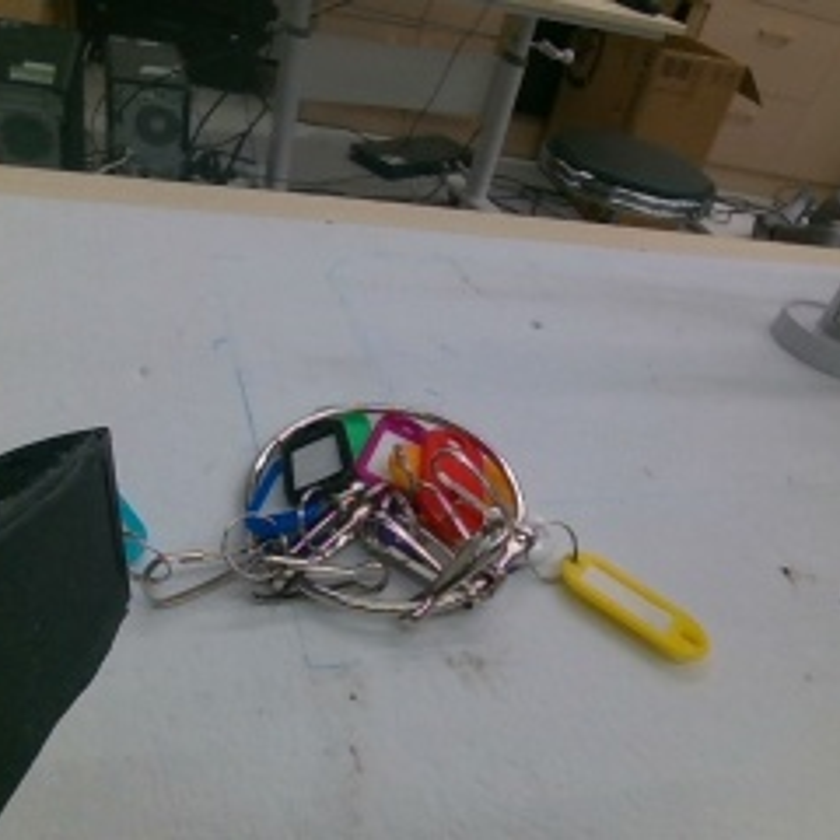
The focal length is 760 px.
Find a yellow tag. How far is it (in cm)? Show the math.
Position in the image: (596, 579)
Edges: (564, 559), (704, 652)
Apparent span = sqrt((704 - 564)^2 + (652 - 559)^2) = 168 px
True span ≈ 4.7 cm
Depth = focal length * true span / apparent span = 760 * 4.7 / 168 = 21.3 cm
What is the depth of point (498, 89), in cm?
198.5
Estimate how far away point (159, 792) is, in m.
0.16
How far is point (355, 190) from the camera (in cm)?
212.9
